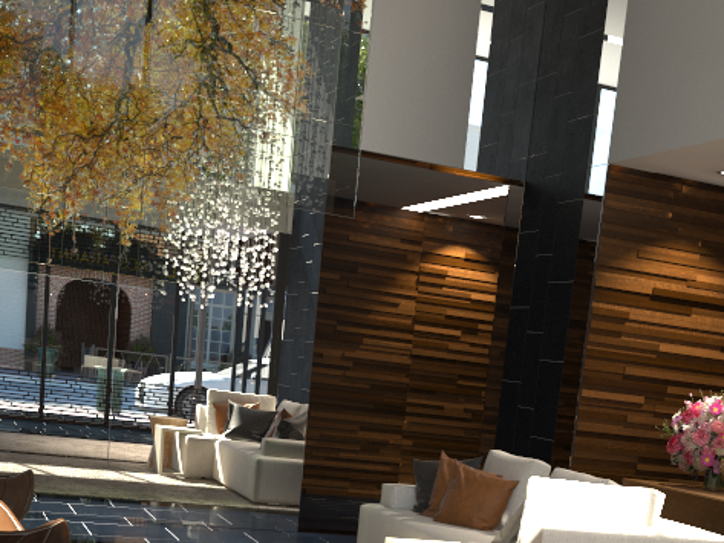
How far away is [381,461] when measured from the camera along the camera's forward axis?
1321 cm

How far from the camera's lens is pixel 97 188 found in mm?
8727

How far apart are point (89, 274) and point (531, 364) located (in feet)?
10.4

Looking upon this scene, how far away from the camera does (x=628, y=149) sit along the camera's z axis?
355 inches

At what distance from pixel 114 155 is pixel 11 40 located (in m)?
0.81

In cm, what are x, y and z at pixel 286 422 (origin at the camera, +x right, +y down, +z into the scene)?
(-57, 109, 996)

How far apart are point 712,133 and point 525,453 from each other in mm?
2918

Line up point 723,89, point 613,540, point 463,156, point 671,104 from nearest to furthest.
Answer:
point 613,540
point 723,89
point 671,104
point 463,156

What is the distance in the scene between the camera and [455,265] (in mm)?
13508

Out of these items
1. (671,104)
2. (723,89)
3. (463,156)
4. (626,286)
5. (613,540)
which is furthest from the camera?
(463,156)

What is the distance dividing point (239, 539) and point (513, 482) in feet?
7.96

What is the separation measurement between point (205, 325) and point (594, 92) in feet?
10.3

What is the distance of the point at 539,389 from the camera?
9.79 m

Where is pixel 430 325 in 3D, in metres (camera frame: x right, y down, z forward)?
(0.67, 0.51, 13.43)

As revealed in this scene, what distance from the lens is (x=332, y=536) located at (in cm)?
994

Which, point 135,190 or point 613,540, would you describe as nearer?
point 613,540

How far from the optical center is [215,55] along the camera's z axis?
8.97m

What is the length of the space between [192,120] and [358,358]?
15.4 ft

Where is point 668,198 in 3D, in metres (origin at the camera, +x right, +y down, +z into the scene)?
(2.10, -0.51, 9.38)

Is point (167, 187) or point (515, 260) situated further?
point (515, 260)

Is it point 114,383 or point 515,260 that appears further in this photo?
point 515,260

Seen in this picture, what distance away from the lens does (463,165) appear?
10429 millimetres

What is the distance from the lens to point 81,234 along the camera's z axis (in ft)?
28.5
